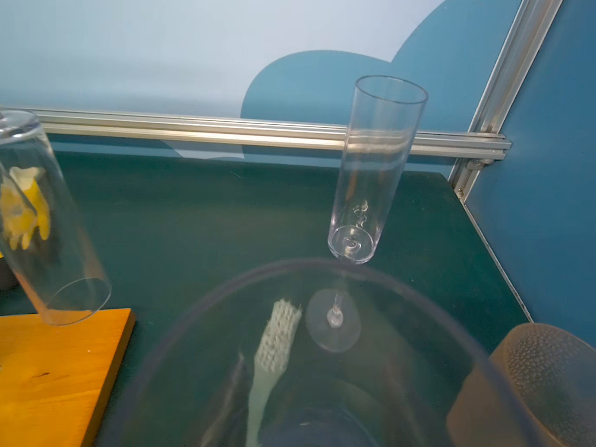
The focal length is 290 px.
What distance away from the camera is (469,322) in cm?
33.8

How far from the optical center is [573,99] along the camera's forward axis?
0.343 metres

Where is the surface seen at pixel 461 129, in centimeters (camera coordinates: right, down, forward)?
(29.6, -15.9, 50.2)

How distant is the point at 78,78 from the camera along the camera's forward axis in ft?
1.564

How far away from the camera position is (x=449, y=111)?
19.03 inches

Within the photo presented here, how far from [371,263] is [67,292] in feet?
1.040

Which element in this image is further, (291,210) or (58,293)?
(291,210)

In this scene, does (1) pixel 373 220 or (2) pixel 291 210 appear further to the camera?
(2) pixel 291 210

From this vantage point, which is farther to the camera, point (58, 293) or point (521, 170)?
point (521, 170)

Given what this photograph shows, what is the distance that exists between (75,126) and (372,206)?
520mm

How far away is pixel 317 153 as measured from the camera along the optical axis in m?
0.523

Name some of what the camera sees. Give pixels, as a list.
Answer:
- held glass [294, 269]

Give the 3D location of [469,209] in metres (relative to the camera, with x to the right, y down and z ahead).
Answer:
(0.329, -0.026, 0.542)

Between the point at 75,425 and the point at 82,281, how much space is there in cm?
11.4

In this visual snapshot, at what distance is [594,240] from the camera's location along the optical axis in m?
0.321

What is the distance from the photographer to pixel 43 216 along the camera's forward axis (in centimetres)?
18.9

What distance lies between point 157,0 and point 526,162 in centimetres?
58.2

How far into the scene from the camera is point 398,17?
39.5 cm
